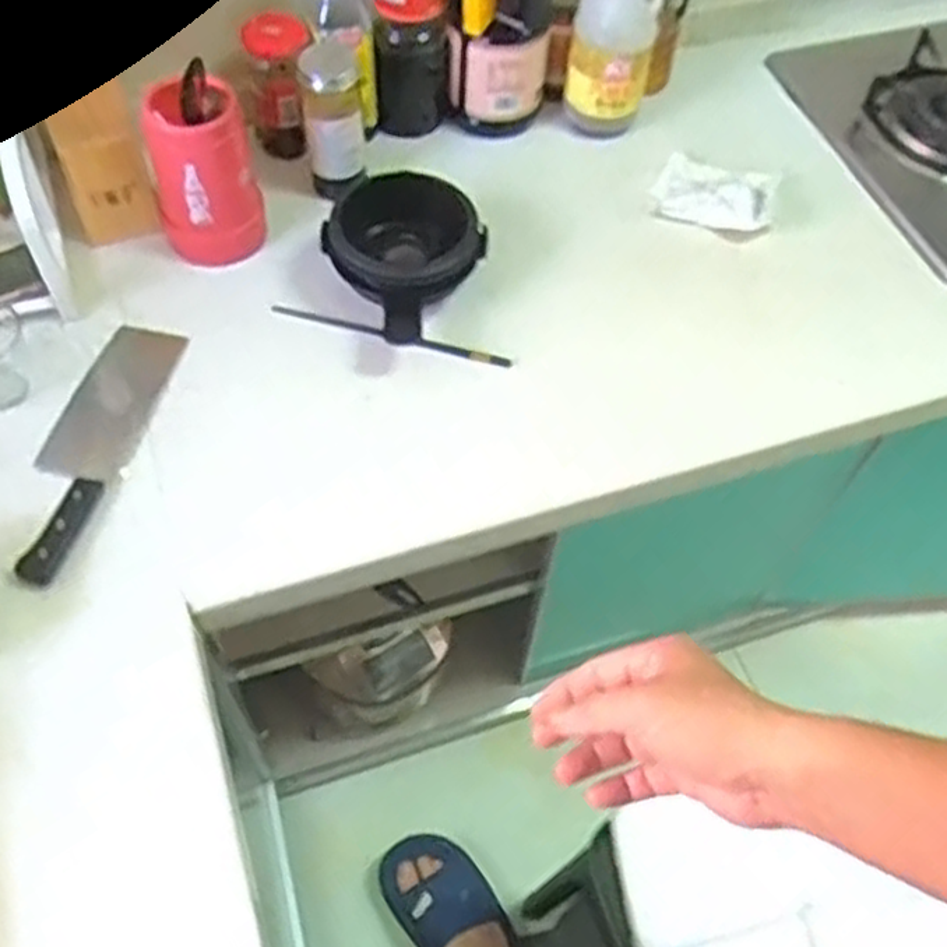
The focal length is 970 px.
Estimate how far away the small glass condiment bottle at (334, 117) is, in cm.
96.3
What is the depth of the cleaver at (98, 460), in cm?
82.8
